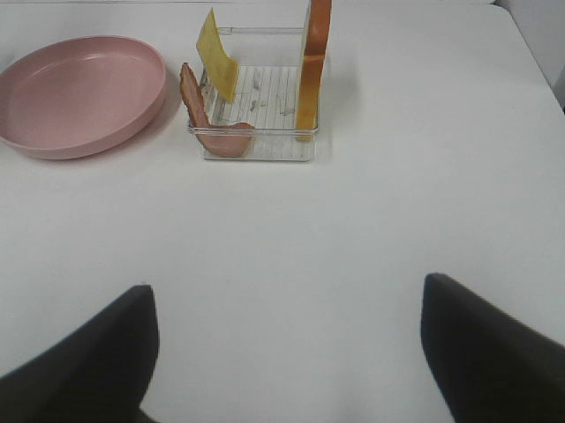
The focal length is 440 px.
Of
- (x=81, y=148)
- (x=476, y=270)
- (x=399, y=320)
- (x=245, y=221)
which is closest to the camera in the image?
(x=399, y=320)

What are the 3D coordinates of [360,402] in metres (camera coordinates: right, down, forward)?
(0.056, 0.148, 0.317)

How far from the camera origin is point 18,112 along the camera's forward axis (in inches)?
20.25

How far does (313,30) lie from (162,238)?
237 mm

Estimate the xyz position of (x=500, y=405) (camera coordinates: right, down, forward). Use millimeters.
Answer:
(40, 39, 82)

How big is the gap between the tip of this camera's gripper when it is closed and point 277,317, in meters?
0.248

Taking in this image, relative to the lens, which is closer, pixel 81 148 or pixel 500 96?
pixel 81 148

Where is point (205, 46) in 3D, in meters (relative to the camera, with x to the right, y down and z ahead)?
(-0.085, -0.165, 0.489)

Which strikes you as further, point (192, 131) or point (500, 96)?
point (500, 96)

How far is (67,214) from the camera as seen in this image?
0.430 m

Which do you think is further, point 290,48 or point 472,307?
point 290,48

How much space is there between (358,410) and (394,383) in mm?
33

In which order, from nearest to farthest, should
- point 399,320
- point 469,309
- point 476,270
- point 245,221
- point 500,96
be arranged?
point 469,309
point 399,320
point 476,270
point 245,221
point 500,96

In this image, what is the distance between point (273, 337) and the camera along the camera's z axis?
0.348 metres

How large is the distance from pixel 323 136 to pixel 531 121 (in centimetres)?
23.3

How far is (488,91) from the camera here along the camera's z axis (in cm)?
53.4

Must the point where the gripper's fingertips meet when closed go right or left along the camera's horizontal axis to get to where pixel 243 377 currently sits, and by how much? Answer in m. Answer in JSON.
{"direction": "left", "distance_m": 0.029}

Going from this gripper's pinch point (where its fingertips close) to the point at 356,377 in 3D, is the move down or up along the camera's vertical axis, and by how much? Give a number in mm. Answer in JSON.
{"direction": "down", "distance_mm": 103}

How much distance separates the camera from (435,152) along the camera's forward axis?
471 millimetres

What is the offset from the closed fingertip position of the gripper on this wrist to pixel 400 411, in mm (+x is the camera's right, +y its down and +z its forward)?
(83, 121, 192)

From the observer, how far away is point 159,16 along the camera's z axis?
654 mm

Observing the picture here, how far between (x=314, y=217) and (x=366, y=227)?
50mm

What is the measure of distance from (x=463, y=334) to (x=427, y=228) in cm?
32.8

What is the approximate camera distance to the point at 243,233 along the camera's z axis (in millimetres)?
412

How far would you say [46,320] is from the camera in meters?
0.362

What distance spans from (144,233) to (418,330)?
0.835ft

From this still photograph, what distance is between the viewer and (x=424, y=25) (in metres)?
0.627
